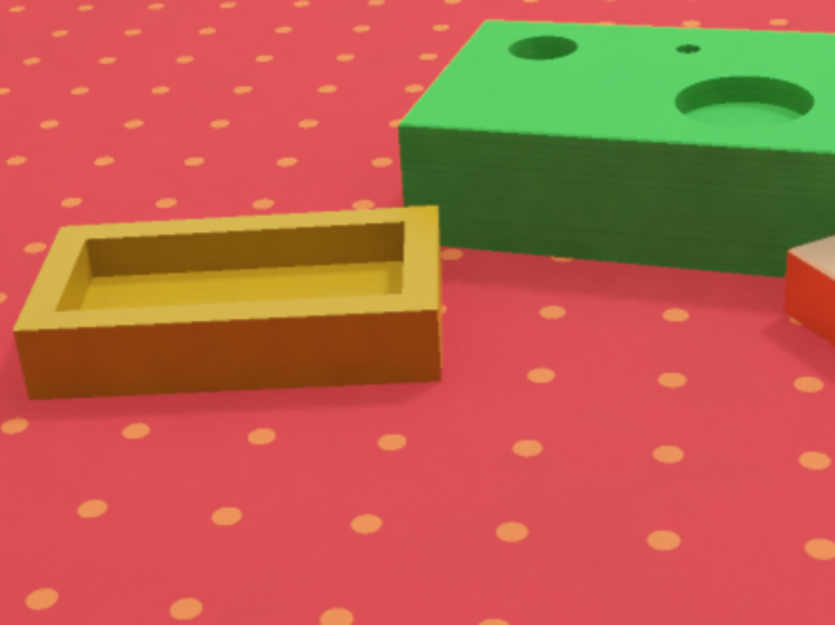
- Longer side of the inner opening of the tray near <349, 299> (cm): 8
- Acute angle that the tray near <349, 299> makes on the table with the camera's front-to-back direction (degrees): 87
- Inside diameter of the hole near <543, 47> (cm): 2
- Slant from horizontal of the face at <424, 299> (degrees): 0
